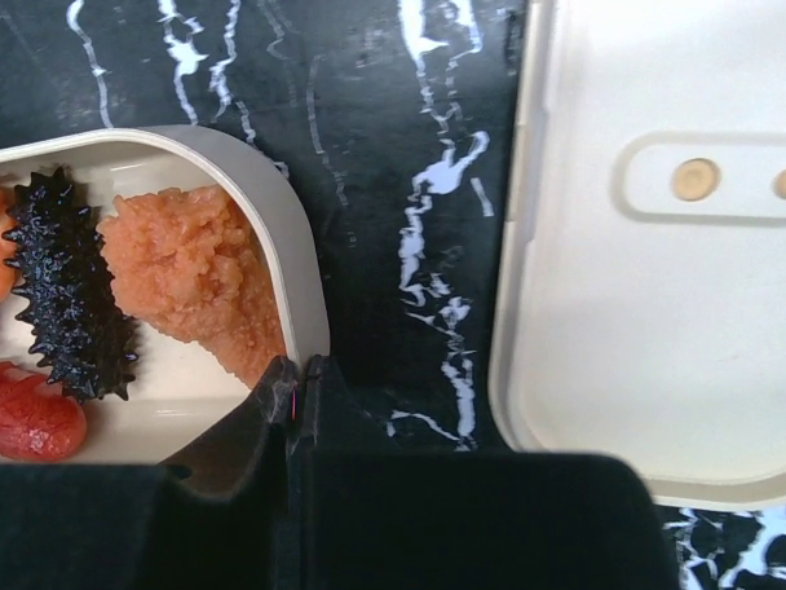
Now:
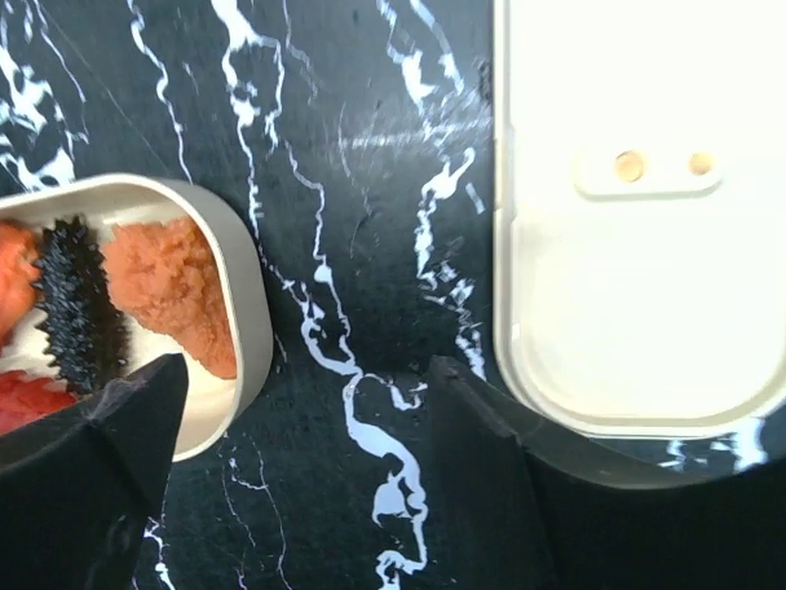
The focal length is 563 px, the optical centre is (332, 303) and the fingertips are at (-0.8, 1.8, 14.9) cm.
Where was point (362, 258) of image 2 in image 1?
[332, 260]
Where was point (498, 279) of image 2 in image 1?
[501, 308]
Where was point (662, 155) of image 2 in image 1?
[744, 167]
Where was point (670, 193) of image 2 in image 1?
[745, 218]
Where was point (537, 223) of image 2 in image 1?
[560, 244]
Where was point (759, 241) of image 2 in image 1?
out of view
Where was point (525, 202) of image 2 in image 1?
[549, 216]
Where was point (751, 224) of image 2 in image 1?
out of view
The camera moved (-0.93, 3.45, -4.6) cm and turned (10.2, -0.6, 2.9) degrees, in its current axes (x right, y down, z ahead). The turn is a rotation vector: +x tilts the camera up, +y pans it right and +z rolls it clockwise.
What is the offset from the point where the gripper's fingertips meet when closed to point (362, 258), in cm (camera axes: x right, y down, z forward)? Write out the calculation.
Match in image 1: (332, 260)
Lens distortion: small
Without the rotation = (332, 260) rotated by (-10.2, 0.6, -2.9) degrees = (338, 360)
Disparity in y = 360 - 258 = 102 px
Pixels from centre = 360 - 303 = 57 px
Depth = (focal length * move down - pixels from centre * move ahead) / disparity = (563 * 3.45 - 57 * (-4.6)) / 102 = (1942.35 - (-262.2)) / 102 = 2204.55 / 102 = 21.6 cm
Right of the camera = (x - centre x) * depth / focal length = (362 - 332) * 21.6 / 563 = 1.2 cm
Down from the camera = (y - centre y) * depth / focal length = (258 - 303) * 21.6 / 563 = -1.7 cm
From the fingertips = (right, down, depth) - fingertips = (1.2, -1.7, 21.6) - (-0.8, 1.8, 14.9) = (2.0, -3.5, 6.7) cm
Is that point where the fingertips would close? no
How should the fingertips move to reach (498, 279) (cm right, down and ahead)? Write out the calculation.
Match in image 1: (501, 308)
Lens distortion: small
Without the rotation = (501, 308) rotated by (-10.2, 0.6, -2.9) degrees = (513, 401)
Disparity in y = 401 - 279 = 122 px
Pixels from centre = 401 - 303 = 98 px
Depth = (focal length * move down - pixels from centre * move ahead) / disparity = (563 * 3.45 - 98 * (-4.6)) / 122 = (1942.35 - (-450.8)) / 122 = 2393.15 / 122 = 19.6 cm
Right of the camera = (x - centre x) * depth / focal length = (498 - 332) * 19.6 / 563 = 5.8 cm
Down from the camera = (y - centre y) * depth / focal length = (279 - 303) * 19.6 / 563 = -0.8 cm
From the fingertips = (right, down, depth) - fingertips = (5.8, -0.8, 19.6) - (-0.8, 1.8, 14.9) = (6.6, -2.6, 4.7) cm
Is that point where the fingertips would close? no
